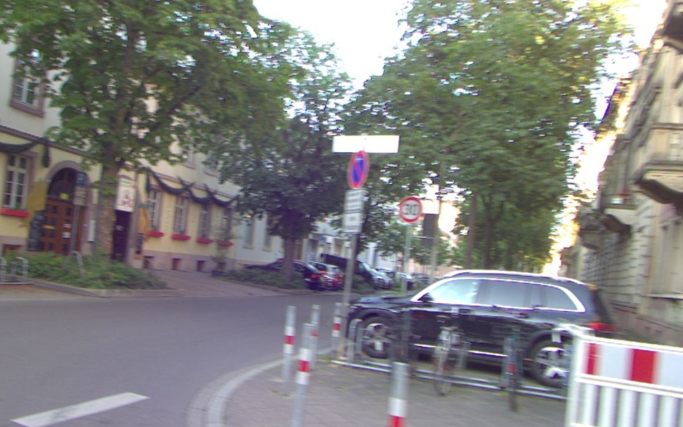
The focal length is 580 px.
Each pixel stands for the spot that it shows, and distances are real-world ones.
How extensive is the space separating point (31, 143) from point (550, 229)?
139 feet

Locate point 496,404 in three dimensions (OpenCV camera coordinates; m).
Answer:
(1.82, 2.20, 7.12)

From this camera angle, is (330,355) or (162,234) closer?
(330,355)

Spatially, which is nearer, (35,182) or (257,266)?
(35,182)

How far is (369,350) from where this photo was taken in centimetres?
1033

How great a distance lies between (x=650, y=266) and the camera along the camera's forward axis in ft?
64.1

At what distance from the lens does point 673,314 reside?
15.1 meters

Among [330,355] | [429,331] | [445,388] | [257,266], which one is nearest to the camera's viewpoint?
[445,388]

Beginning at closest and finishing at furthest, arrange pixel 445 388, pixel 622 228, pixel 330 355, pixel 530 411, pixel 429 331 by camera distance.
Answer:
pixel 530 411
pixel 445 388
pixel 330 355
pixel 429 331
pixel 622 228

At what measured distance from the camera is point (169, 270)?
2780cm

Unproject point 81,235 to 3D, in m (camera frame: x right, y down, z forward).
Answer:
(-10.58, 0.82, 22.52)

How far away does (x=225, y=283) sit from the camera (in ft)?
84.8

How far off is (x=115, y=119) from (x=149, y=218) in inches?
487

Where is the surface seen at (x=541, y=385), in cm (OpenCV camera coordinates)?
(308, 260, 948)

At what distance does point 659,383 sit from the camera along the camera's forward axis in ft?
15.8

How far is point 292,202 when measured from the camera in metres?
26.2

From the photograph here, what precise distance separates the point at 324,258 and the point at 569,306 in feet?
107

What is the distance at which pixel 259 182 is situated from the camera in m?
27.2

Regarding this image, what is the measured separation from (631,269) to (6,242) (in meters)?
22.2

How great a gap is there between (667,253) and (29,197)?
20120 mm

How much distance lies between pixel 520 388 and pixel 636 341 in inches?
557

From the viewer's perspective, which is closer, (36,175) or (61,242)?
(36,175)

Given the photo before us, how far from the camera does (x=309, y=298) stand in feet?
85.2
